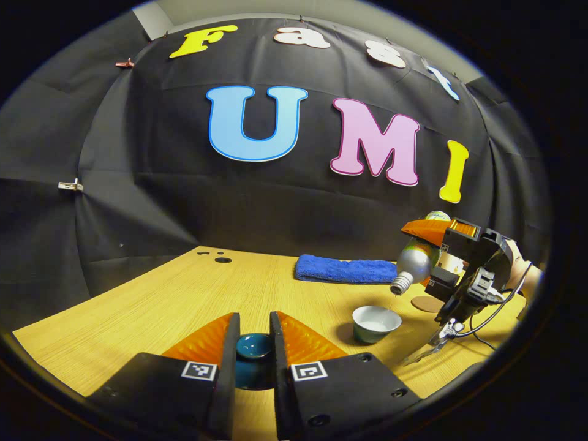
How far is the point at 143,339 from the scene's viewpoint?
0.156m

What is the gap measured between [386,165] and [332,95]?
1.158 feet

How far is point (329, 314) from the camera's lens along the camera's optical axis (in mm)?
345

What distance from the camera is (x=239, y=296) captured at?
14.96 inches

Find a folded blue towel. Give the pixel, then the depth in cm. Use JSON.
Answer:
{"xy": [345, 269], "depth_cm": 58.9}

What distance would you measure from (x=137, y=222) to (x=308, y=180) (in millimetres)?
631

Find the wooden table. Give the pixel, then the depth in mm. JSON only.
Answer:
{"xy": [158, 306], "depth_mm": 249}

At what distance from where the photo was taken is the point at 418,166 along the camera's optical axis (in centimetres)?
65.9

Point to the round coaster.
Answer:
[426,303]

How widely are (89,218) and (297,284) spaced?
2.273 ft

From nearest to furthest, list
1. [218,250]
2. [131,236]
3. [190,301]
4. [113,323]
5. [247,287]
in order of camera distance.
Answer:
[113,323]
[190,301]
[247,287]
[131,236]
[218,250]

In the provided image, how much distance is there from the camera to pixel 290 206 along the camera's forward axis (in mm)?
684

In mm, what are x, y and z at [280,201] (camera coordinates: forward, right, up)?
(675, -44, 75)

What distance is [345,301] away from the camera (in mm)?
414

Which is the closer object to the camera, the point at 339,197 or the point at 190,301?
the point at 190,301

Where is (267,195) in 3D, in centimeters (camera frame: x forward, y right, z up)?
(66.5, -8.7, 9.6)

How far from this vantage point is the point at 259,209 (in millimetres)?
679

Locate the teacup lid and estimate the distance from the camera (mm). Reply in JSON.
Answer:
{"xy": [254, 352], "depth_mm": 86}

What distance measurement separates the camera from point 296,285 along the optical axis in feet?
1.633

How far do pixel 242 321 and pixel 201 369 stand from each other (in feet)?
0.876

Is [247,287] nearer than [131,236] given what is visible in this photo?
Yes
